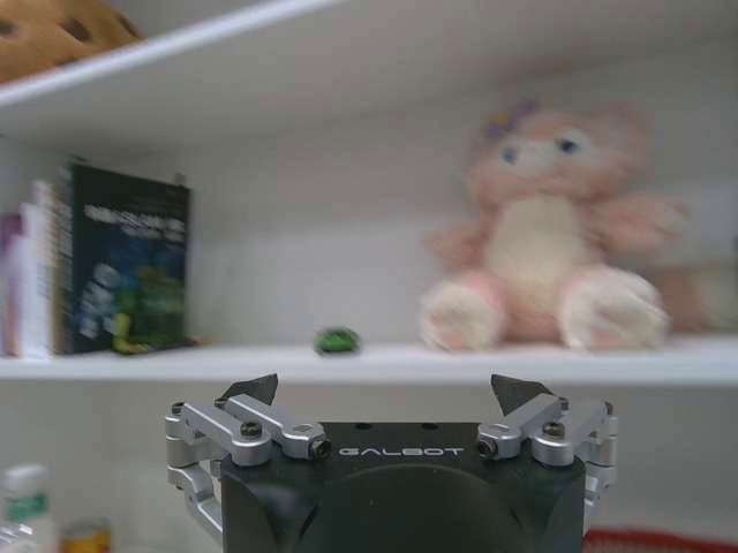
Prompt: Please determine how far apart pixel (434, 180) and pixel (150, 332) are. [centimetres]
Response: 46

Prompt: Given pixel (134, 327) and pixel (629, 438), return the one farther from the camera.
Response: pixel (134, 327)

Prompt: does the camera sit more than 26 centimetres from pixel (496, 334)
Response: Yes.

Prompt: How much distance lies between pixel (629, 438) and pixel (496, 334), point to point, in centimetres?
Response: 27

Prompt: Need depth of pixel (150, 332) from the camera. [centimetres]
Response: 56

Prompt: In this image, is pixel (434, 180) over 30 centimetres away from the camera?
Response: Yes.

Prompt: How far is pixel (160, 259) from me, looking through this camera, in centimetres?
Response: 59

